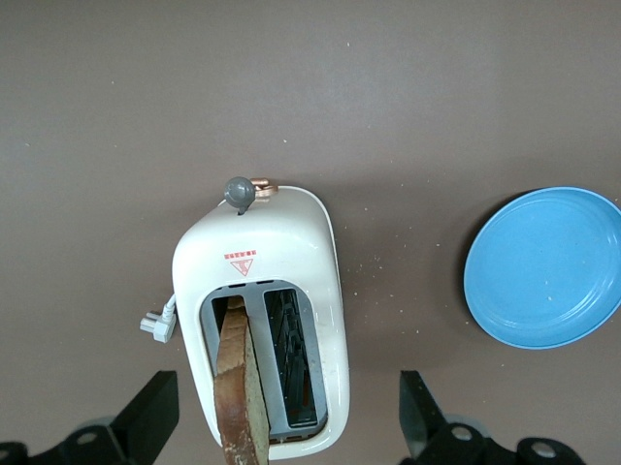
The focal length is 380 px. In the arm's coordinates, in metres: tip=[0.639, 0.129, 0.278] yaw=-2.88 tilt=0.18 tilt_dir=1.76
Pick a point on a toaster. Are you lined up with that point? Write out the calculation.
Toaster: pixel (264, 252)
Going straight down, the gripper lands at: (302, 274)
Offset right in the picture ~ -0.027 m
Offset up in the picture ~ 0.018 m
Picture right, in the arm's axes = (cos(yaw), sin(yaw)) = (cos(-2.88), sin(-2.88)) = (-0.966, -0.259)
Picture up, in the arm's axes = (-sin(yaw), cos(yaw)) = (0.259, -0.966)
Move = offset right * picture right + offset up * picture up = -0.027 * (-0.966, -0.259) + 0.018 * (0.259, -0.966) = (0.031, -0.010) m
New position = tip + move = (0.639, 0.129) + (0.031, -0.010) = (0.670, 0.119) m
Distance to move = sqrt(0.031**2 + (-0.010)**2) = 0.033 m
Lined up (within 0.02 m)? 0.033 >= 0.02, so no
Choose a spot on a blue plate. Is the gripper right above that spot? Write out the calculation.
Blue plate: pixel (541, 276)
Going straight down, the gripper lands at: (302, 274)
Offset right in the picture ~ 0.283 m
Offset up in the picture ~ -0.069 m
Picture right, in the arm's axes = (cos(yaw), sin(yaw)) = (cos(-2.88), sin(-2.88)) = (-0.966, -0.259)
Picture up, in the arm's axes = (-sin(yaw), cos(yaw)) = (0.259, -0.966)
Move = offset right * picture right + offset up * picture up = 0.283 * (-0.966, -0.259) + (-0.069) * (0.259, -0.966) = (-0.291, -0.007) m
New position = tip + move = (0.639, 0.129) + (-0.291, -0.007) = (0.348, 0.122) m
Distance to move = sqrt((-0.291)**2 + (-0.007)**2) = 0.291 m
Lined up (within 0.02 m)? 0.291 >= 0.02, so no
